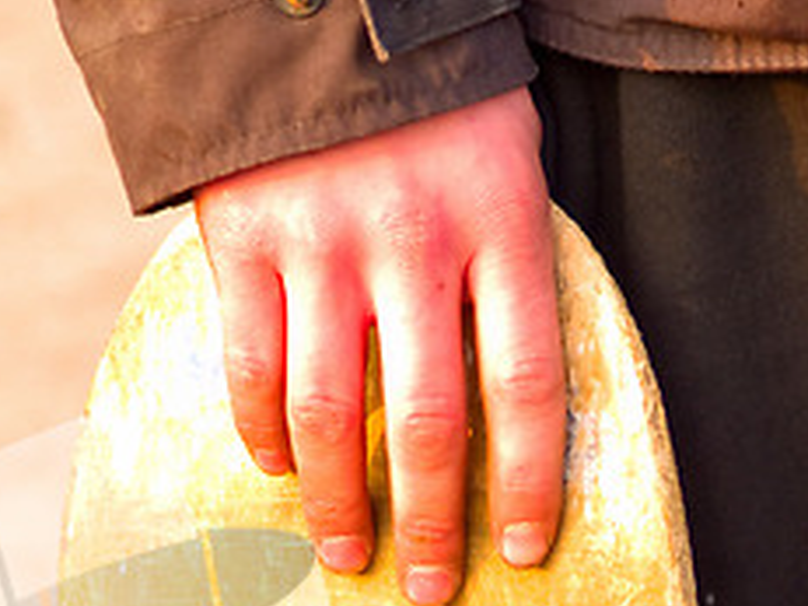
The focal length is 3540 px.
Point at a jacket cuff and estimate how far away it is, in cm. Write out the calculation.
Position in the image: (292, 113)
Edge pixels: (103, 120), (526, 50)
Apparent size = sqrt((526 - 103)**2 + (120 - 50)**2) = 429 px
True size ~ 12.0 cm
Distance = focal length * true size / apparent size = 3540 * 12.0 / 429 = 99.0 cm
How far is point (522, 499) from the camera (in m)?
1.029
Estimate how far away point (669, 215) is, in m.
1.027
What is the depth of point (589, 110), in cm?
103.8
